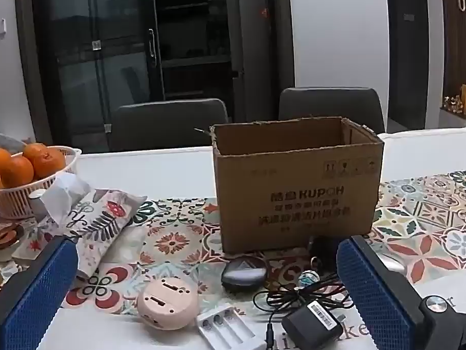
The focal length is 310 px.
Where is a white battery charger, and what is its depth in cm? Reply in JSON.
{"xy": [229, 333], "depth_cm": 29.3}
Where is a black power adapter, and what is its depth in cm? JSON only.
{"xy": [313, 321], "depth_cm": 26.6}
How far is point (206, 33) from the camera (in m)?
3.191
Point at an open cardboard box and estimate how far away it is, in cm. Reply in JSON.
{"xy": [298, 190], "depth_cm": 39.0}
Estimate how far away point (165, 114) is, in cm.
94.2
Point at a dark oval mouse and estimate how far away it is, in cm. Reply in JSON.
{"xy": [244, 272], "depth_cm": 35.9}
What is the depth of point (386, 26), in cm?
147.0
